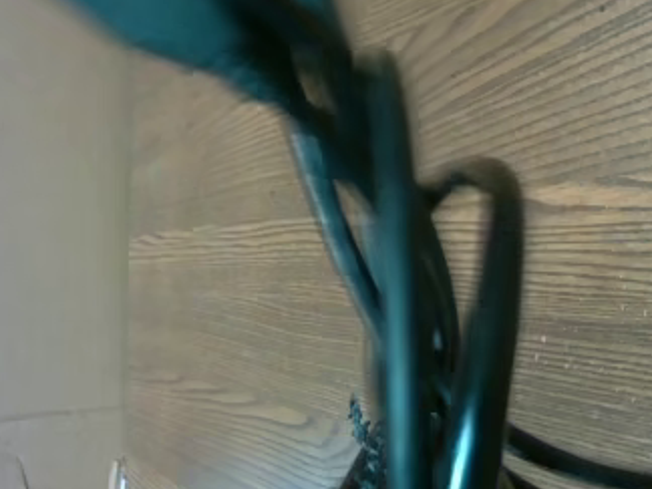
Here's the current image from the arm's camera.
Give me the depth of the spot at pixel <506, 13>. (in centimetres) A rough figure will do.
The spot at pixel <506, 13> has a depth from the camera of 37 centimetres.
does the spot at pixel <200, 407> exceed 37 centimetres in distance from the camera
Yes.
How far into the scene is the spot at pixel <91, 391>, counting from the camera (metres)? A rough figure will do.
The spot at pixel <91, 391> is at a depth of 0.91 metres.
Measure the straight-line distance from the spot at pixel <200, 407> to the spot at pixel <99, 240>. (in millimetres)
Measured in 3D, the distance from the spot at pixel <200, 407> to the spot at pixel <99, 240> is 319 millimetres.
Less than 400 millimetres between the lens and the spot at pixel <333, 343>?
No.
